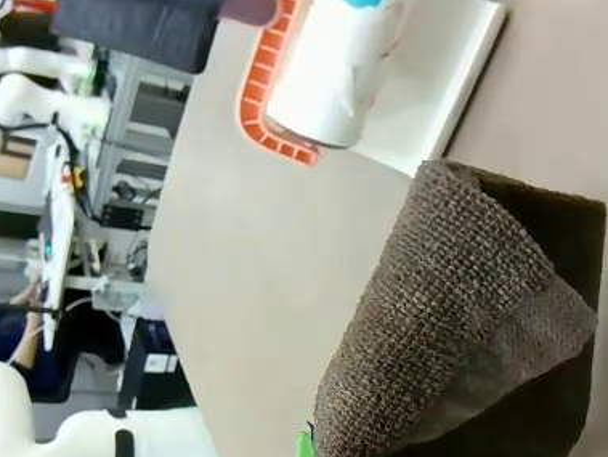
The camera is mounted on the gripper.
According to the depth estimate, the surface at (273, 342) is 448 millimeters from the camera.
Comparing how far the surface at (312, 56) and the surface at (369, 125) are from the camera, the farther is the surface at (369, 125).
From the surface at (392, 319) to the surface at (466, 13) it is 224 millimeters.
